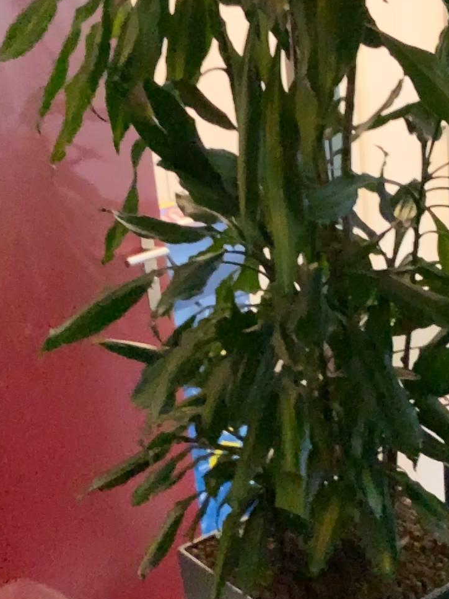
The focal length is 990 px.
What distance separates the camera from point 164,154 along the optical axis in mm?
1281

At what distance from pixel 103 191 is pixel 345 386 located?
1.26 metres

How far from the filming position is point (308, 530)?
1338mm

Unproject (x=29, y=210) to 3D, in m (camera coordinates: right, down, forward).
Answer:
(-0.41, -0.19, 2.14)

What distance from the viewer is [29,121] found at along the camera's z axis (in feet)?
6.93

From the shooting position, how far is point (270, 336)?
1.17 meters

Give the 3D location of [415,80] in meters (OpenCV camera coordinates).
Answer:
(0.22, -0.25, 1.12)

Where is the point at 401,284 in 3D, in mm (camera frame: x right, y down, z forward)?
(227, -19, 1263)

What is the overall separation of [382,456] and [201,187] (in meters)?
0.43

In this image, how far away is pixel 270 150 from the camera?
1064 mm

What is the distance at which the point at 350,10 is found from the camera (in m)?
0.93

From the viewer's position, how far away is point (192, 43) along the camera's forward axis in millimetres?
1285

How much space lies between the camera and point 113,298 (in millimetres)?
1136

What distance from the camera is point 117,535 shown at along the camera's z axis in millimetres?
2422
